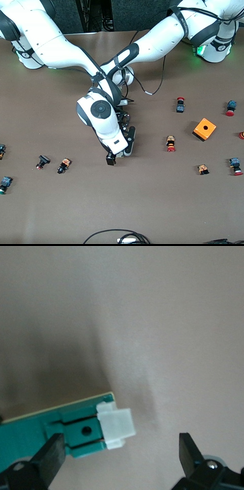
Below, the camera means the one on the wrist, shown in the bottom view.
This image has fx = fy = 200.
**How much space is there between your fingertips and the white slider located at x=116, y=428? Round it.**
It's 1 centimetre.

